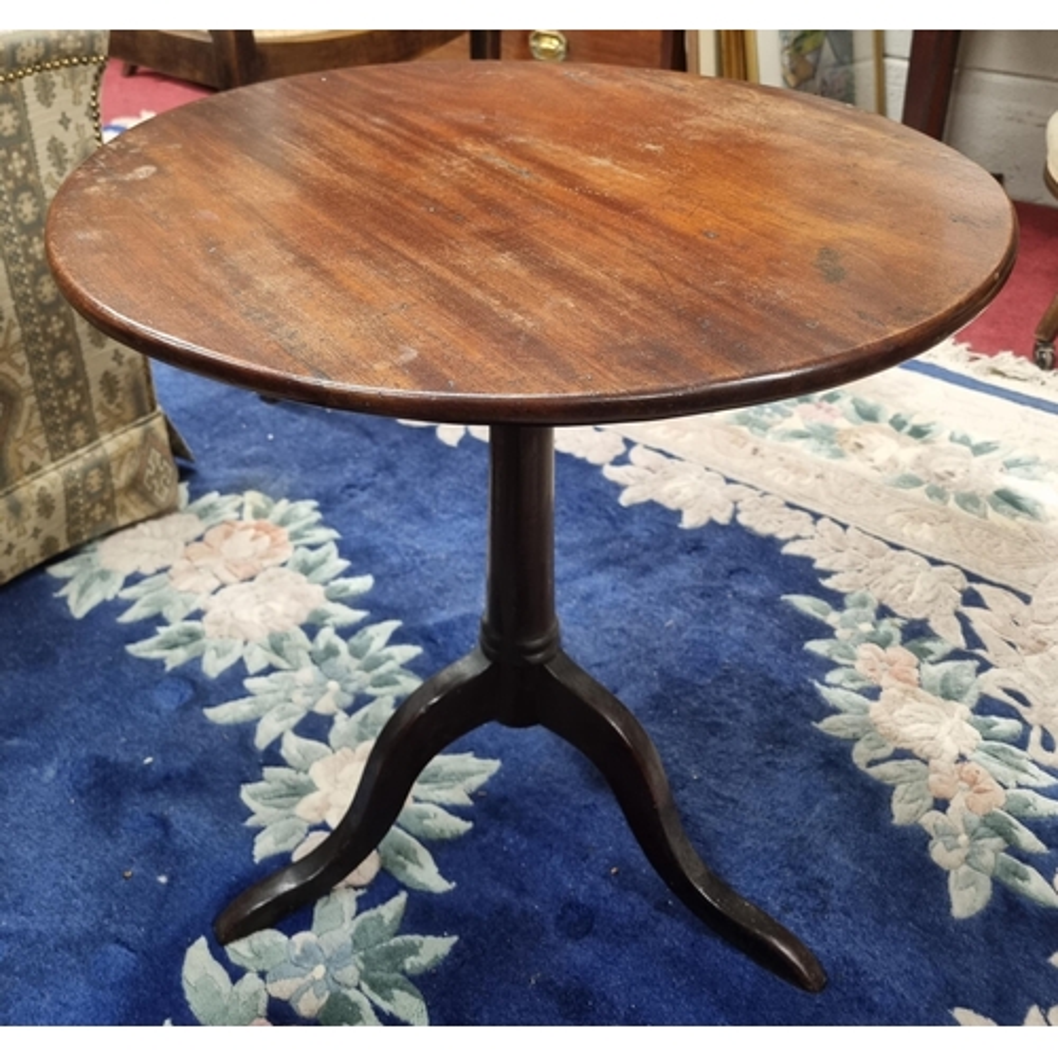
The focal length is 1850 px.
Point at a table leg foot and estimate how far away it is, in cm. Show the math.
Position in the image: (661, 817)
Edges: (546, 665), (809, 991)
Apparent size = √((809 − 546)² + (991 − 665)²) = 419 px
Physical size ≈ 38.2 cm
Depth = focal length × physical size / apparent size = 1850 × 38.2 / 419 = 168.7 cm
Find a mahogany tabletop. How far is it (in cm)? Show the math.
Position in the image: (530, 240)
Edges: (47, 240), (1012, 248)
Apparent size = √((1012 − 47)² + (248 − 240)²) = 965 px
Physical size ≈ 76.7 cm
Depth = focal length × physical size / apparent size = 1850 × 76.7 / 965 = 147.0 cm
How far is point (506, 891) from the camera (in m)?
1.742
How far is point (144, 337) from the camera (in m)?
1.356
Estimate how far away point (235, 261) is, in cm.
143.8
